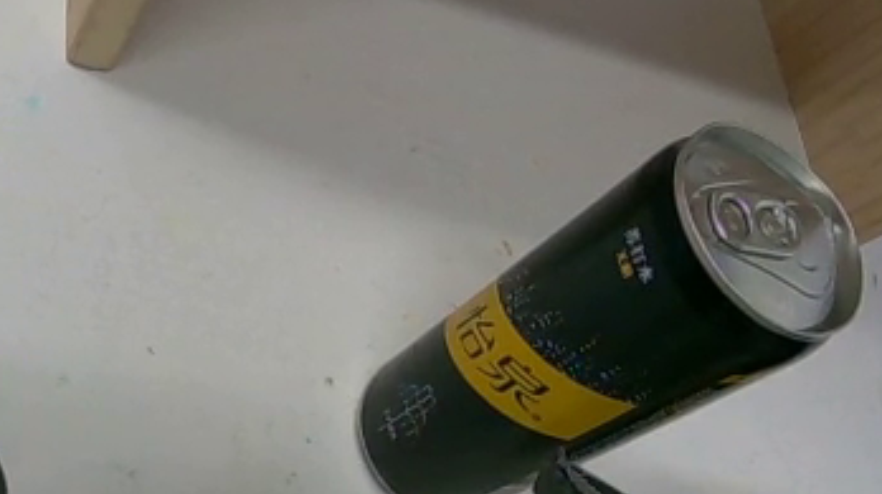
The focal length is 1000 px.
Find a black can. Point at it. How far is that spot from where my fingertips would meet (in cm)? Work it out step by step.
Where the fingertips would meet: pixel (263, 479), depth ≈ 14.9 cm
Black can: pixel (708, 272), depth ≈ 20.3 cm
Forward = object depth − fingertip depth = 20.3 − 14.9 = 5.4 cm
Right of the fingertips ≈ 8.9 cm
Down from the fingertips ≈ -3.6 cm
Distance = √(forward² + right² + down²) = √(5.4² + 8.9² + (-3.6)²) = 11.0 cm
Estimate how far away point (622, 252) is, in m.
0.218
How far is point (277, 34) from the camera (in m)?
0.371
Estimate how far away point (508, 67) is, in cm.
42.4
